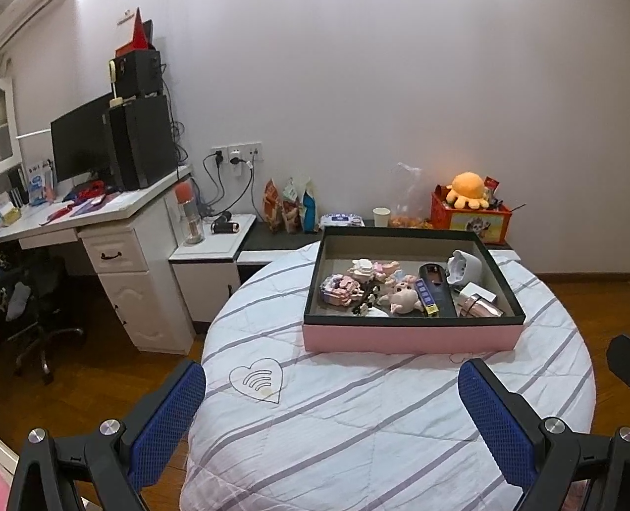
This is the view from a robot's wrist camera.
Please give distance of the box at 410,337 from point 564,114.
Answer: 1565 millimeters
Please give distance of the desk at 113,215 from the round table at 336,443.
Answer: 1026 millimeters
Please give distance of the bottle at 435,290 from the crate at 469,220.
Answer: 876 millimeters
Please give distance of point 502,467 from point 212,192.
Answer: 1511 millimeters
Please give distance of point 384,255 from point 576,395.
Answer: 398 millimeters
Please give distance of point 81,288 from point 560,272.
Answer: 3342 millimeters
